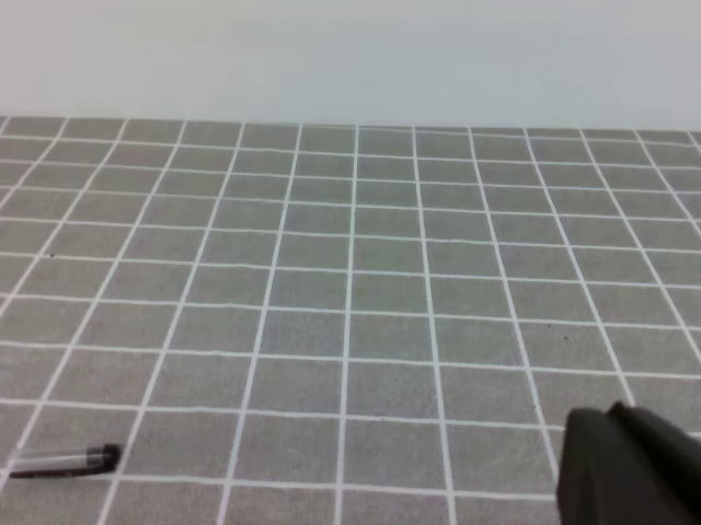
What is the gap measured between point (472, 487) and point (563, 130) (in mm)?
388

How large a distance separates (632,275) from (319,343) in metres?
0.208

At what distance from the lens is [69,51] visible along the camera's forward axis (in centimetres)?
53.1

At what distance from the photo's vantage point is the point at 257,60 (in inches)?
21.16

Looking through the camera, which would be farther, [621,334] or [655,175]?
[655,175]

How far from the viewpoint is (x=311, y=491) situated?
290 mm

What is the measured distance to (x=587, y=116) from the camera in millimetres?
577

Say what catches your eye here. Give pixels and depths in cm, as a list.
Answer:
- cap (66, 461): 29.8 cm

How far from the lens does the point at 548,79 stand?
0.554 metres

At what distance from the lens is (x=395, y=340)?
1.205 feet

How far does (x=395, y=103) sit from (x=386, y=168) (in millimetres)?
77

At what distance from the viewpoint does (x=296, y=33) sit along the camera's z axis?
1.718ft

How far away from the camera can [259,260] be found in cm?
42.1

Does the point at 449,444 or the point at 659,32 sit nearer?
the point at 449,444

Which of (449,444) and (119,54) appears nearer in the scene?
(449,444)

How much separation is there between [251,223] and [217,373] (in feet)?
0.463

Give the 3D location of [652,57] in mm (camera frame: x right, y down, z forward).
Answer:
(253, -182, 542)

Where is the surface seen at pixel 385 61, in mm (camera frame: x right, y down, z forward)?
(37, -178, 541)
